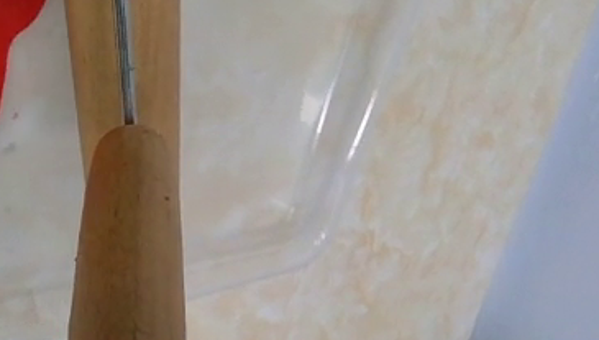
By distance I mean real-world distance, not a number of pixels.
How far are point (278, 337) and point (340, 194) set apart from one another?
101 mm

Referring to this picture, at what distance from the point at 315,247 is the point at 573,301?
282 mm

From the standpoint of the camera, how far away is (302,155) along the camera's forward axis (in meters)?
0.374

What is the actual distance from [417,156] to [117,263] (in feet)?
1.079

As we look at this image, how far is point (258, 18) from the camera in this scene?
308 millimetres

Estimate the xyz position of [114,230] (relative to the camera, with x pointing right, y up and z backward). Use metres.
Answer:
(-0.040, -0.013, -0.148)

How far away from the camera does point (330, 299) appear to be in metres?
0.464

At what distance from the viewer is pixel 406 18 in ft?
1.248

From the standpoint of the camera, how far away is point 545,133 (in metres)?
0.559

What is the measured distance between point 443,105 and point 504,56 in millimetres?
51

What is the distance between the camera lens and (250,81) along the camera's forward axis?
322mm

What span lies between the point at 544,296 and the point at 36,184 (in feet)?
1.568

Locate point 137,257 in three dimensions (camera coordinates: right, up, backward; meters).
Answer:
(-0.034, -0.018, -0.143)

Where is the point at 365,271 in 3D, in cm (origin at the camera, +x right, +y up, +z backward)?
(4.1, -6.7, -47.8)

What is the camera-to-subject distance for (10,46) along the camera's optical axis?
233mm

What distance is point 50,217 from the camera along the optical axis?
276mm

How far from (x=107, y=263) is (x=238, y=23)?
7.07 inches

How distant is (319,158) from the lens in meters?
0.384
